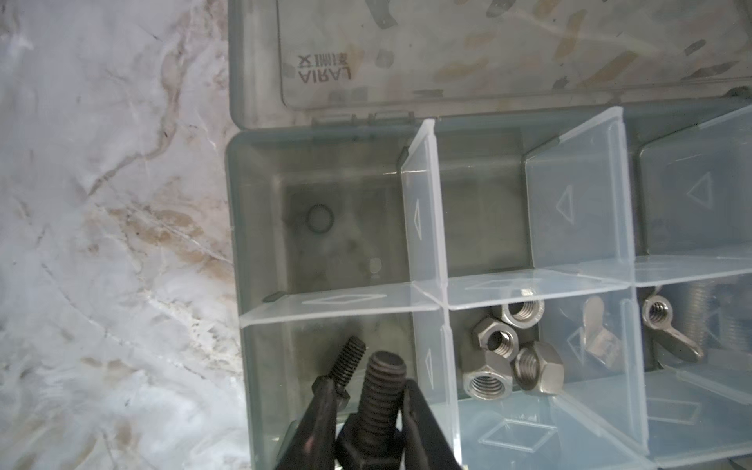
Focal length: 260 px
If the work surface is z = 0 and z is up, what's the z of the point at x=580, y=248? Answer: ~3.8 cm
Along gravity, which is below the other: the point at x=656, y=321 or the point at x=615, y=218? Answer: the point at x=656, y=321
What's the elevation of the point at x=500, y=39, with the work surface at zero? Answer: ~0.0 cm
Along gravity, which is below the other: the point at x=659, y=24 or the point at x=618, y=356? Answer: the point at x=659, y=24
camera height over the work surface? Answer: ~15.0 cm
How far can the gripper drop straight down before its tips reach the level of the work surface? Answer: ~5.5 cm
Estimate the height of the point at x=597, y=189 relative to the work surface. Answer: ~4.9 cm
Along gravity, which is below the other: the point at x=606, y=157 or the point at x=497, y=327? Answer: the point at x=497, y=327
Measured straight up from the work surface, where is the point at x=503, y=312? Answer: ~1.5 cm
